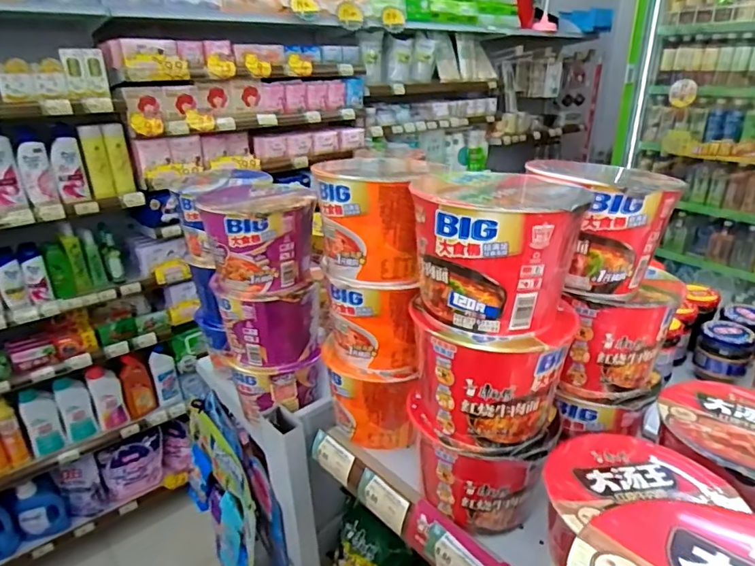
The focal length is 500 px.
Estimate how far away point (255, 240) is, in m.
0.577
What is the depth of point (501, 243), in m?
0.371
